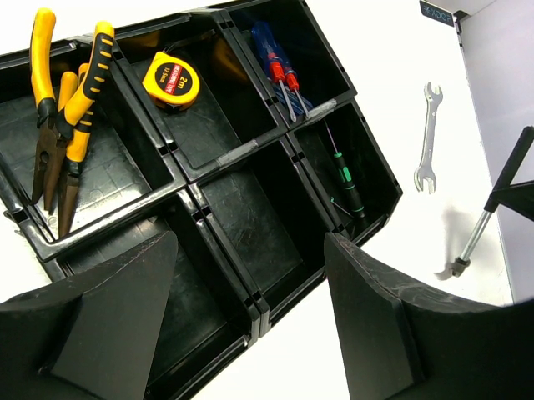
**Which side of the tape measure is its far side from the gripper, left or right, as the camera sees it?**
left

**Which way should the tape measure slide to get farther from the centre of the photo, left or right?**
left

